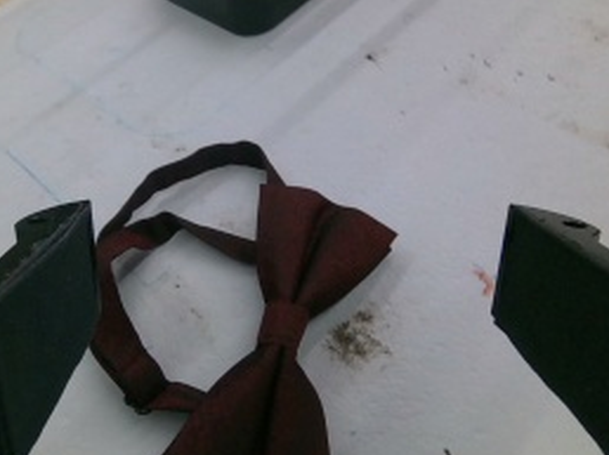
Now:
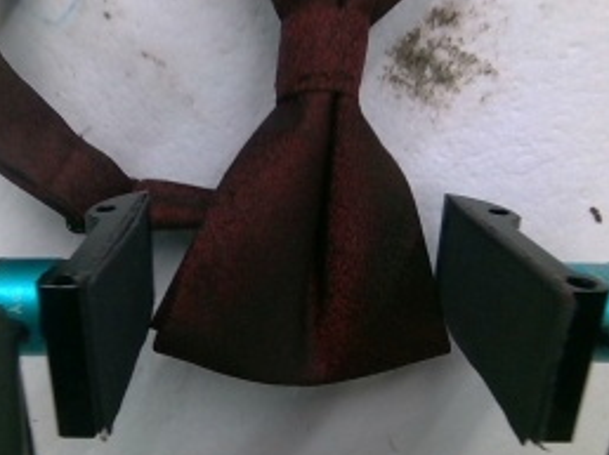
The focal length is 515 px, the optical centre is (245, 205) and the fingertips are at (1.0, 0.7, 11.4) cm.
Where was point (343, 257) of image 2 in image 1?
[276, 442]
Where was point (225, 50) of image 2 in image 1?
[238, 316]
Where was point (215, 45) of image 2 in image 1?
[233, 312]
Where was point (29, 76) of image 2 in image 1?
[129, 311]
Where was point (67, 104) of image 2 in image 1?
[143, 331]
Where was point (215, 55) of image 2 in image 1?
[232, 318]
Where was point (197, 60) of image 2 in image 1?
[221, 318]
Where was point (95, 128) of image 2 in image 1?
[155, 347]
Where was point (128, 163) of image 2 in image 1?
[169, 371]
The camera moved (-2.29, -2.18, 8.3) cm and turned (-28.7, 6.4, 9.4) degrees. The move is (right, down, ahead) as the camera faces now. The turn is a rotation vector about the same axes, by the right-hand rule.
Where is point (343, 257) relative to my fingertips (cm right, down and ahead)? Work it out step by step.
Match in image 1: (276, 442)
Lens distortion: small
With the camera's turn undone = (276, 442) rotated by (28.7, -6.4, -9.4) degrees = (232, 167)
Parallax in x = 232 − 343 = -111 px
Pixels from centre = 232 − 245 = -13 px
Depth = (focal length × move right − pixels from centre × move ahead) ÷ parallax = (515 × (-2.29) − (-13) × 8.3) ÷ (-111) = (-1179.35 − (-107.9)) ÷ (-111) = -1071.45 ÷ (-111) = 9.7 cm
Right of the camera = (x − centre x) × depth ÷ focal length = (343 − 245) × 9.7 ÷ 515 = 1.8 cm
Down from the camera = (y − centre y) × depth ÷ focal length = (257 − 205) × 9.7 ÷ 515 = 1.0 cm
Offset = (right, down, depth) − fingertips = (1.8, 1.0, 9.7) − (1.0, 0.7, 11.4) = (0.8, 0.3, -1.7) cm
Between the fingers? yes
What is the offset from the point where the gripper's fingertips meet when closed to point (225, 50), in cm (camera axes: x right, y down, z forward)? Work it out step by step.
Match in image 1: (238, 316)
Lens distortion: small
With the camera's turn undone = (238, 316) rotated by (28.7, -6.4, -9.4) degrees = (175, 58)
Parallax in x = 175 − 225 = -50 px
Pixels from centre = 175 − 245 = -70 px
Depth = (focal length × move right − pixels from centre × move ahead) ÷ parallax = (515 × (-2.29) − (-70) × 8.3) ÷ (-50) = (-1179.35 − (-581)) ÷ (-50) = -598.35 ÷ (-50) = 12.0 cm
Right of the camera = (x − centre x) × depth ÷ focal length = (225 − 245) × 12.0 ÷ 515 = -0.5 cm
Down from the camera = (y − centre y) × depth ÷ focal length = (50 − 205) × 12.0 ÷ 515 = -3.6 cm
Offset = (right, down, depth) − fingertips = (-0.5, -3.6, 12.0) − (1.0, 0.7, 11.4) = (-1.5, -4.3, 0.6) cm
Between the fingers? no
